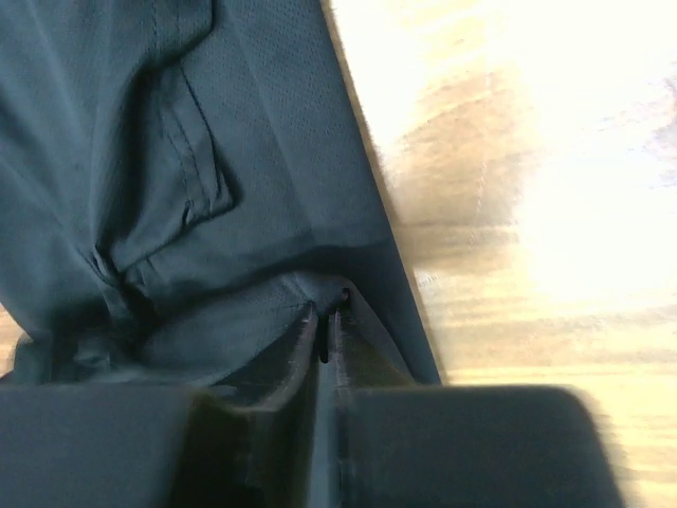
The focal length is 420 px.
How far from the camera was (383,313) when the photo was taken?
0.173 meters

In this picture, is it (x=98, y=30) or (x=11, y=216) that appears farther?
(x=11, y=216)

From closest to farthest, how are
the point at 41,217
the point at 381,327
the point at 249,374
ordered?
the point at 249,374 → the point at 381,327 → the point at 41,217

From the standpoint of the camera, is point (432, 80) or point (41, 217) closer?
point (432, 80)

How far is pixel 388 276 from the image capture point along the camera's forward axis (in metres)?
0.166

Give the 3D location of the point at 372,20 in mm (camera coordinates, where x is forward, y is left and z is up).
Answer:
(129, -10, 74)

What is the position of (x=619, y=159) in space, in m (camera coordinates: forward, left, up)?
(0.129, -0.087, 0.031)

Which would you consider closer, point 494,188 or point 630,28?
point 630,28

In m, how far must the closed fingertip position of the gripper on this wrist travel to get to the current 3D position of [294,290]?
0.021

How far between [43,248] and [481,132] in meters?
0.208

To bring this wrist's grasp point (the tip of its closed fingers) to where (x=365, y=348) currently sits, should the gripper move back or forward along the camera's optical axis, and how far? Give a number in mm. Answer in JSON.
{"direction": "back", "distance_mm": 51}

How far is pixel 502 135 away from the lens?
13.5 cm

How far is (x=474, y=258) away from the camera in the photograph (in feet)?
0.512

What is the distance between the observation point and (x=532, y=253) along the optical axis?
5.89 inches

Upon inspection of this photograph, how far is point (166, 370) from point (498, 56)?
189mm

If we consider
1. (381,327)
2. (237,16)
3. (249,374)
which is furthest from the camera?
(381,327)

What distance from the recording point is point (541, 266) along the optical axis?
0.495 ft

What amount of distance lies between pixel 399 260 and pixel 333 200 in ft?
0.113

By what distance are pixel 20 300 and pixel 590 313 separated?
0.270 meters

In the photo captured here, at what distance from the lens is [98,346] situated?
0.202 meters

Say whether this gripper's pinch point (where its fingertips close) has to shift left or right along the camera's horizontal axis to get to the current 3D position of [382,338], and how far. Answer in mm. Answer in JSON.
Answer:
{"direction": "right", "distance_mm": 22}

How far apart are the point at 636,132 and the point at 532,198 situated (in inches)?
1.34

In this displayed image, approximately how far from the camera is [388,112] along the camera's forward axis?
0.140 meters

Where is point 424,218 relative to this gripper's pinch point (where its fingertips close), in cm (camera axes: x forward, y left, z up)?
(0.5, -3.6, 3.3)

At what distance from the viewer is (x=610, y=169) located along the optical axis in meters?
0.131

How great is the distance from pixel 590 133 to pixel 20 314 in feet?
0.909

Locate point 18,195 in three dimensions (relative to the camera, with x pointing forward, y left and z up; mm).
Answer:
(196, 153, 29)
